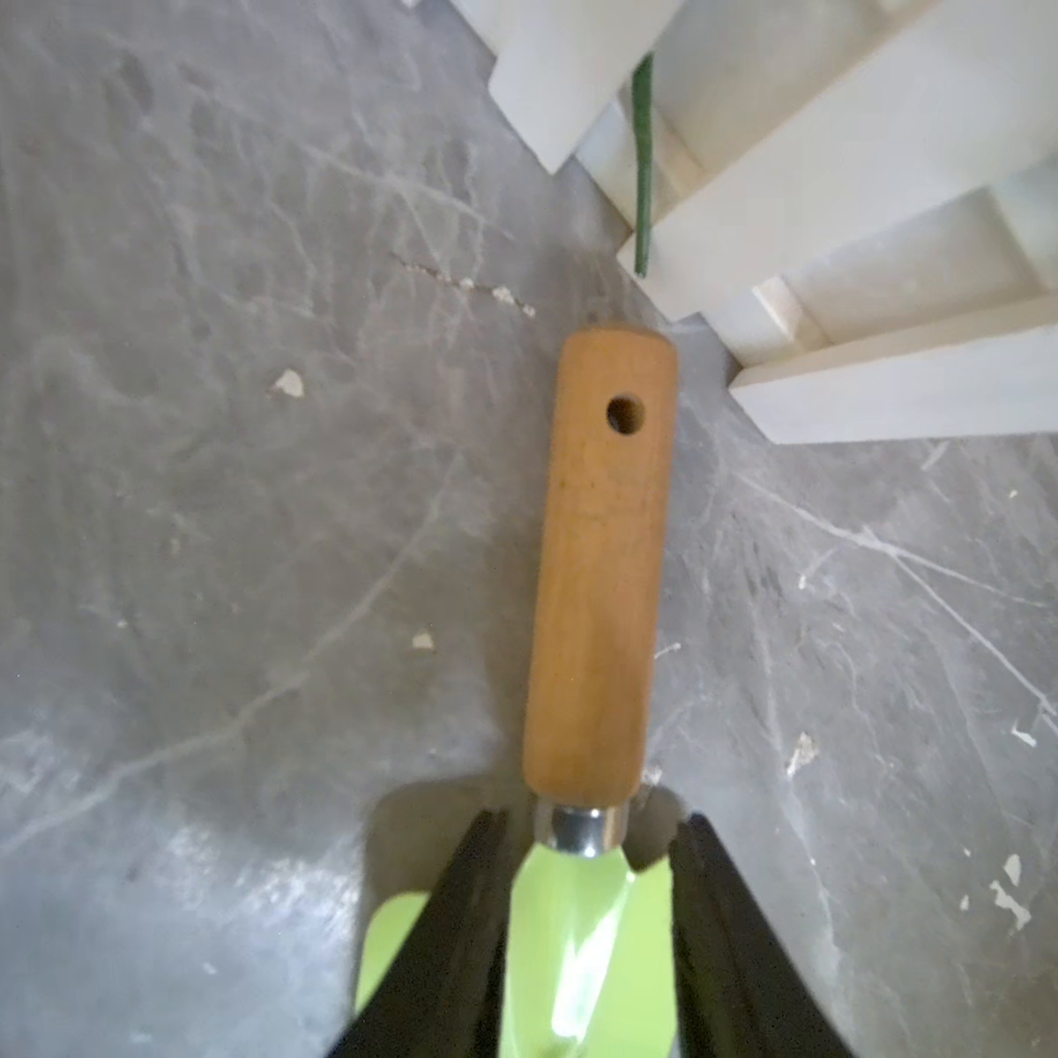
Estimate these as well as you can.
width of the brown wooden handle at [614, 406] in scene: 0.02 m.
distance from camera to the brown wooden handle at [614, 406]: 0.11 m.
